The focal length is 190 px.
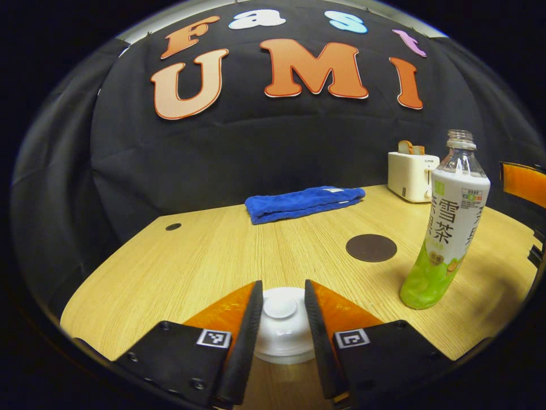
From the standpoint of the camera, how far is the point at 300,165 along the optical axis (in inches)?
23.84

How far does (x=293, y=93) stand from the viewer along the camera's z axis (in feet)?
1.602

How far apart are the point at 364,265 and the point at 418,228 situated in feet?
0.647

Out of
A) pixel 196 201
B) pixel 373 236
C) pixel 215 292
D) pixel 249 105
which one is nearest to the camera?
pixel 215 292

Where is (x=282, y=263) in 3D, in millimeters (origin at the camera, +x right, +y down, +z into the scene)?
(17, 116, 301)

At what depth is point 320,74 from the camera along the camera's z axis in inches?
17.48

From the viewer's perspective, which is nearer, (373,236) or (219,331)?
(219,331)

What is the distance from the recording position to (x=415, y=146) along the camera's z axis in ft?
1.339

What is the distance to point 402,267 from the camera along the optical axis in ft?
0.717

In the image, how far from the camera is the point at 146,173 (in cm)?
56.1

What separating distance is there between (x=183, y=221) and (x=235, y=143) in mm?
348

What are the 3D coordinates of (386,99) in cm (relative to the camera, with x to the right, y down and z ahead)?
(41.2, -44.8, 46.7)

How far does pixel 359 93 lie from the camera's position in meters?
0.469

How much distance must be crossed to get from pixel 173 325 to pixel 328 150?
2.090 ft

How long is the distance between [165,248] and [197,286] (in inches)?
8.06

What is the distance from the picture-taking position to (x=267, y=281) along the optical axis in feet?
0.857

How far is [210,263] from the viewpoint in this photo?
0.324 meters

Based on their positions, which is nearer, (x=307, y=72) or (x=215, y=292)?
(x=215, y=292)

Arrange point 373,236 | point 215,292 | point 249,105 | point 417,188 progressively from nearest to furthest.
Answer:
point 215,292, point 373,236, point 417,188, point 249,105

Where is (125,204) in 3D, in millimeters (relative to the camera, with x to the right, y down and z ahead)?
(-596, -8, 555)

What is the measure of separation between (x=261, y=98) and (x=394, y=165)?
0.501 meters

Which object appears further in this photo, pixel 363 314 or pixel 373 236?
pixel 373 236

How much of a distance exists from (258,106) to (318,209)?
41.8 cm
